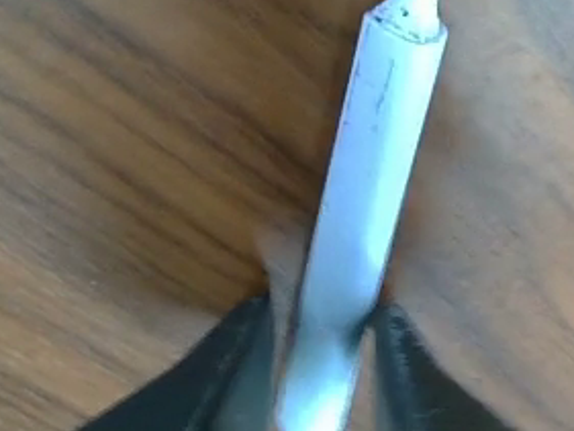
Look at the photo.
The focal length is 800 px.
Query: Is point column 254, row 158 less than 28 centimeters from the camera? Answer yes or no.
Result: Yes.
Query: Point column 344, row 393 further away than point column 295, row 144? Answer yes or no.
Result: Yes.
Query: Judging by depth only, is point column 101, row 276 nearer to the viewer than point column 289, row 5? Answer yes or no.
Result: No.
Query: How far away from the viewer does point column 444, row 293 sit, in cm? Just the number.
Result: 15.0
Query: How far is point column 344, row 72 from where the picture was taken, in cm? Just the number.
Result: 12.4
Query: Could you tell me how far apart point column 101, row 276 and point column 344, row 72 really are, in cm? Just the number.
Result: 5.9
